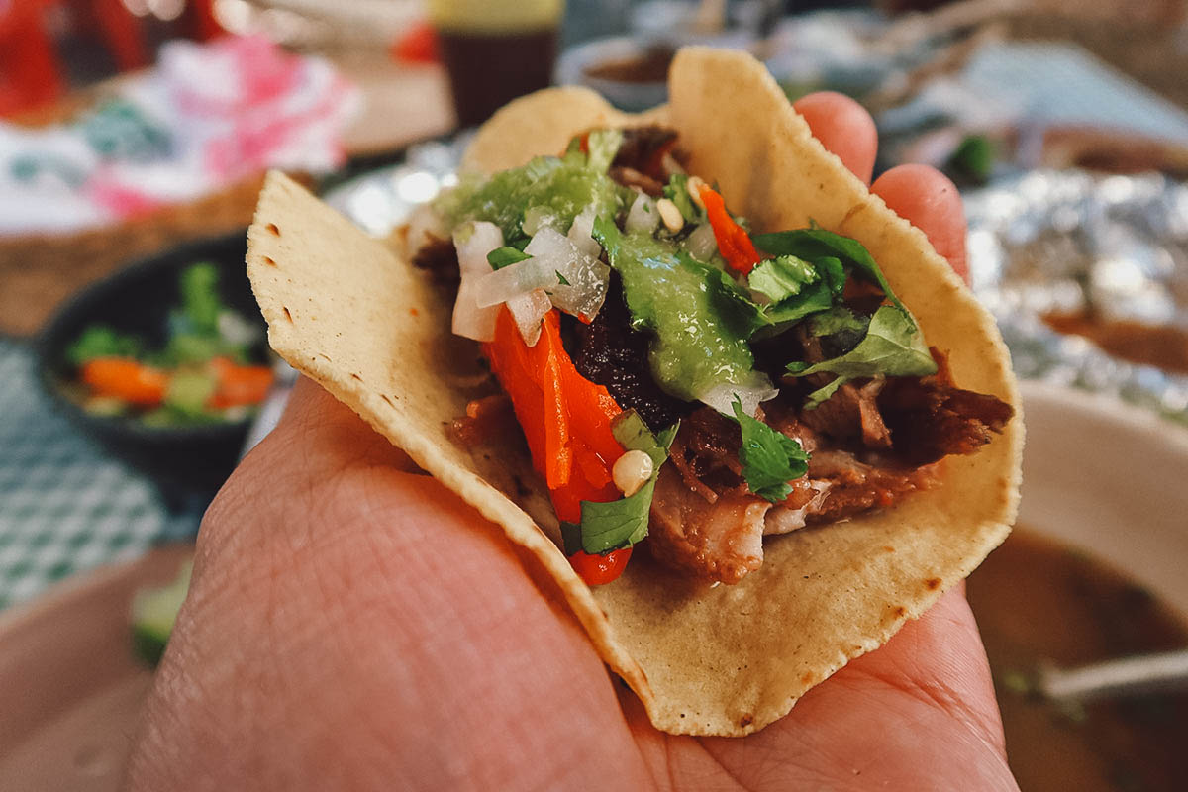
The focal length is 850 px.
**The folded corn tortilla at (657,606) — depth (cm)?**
Around 12.6 centimetres

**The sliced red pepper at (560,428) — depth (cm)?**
Around 11.5 centimetres

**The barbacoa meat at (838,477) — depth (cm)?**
Around 12.7 centimetres

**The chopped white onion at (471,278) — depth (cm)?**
Around 13.0 centimetres

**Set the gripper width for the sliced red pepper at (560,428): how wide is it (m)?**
Around 0.014 metres

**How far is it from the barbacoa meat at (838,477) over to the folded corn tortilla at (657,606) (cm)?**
Around 3.3 centimetres

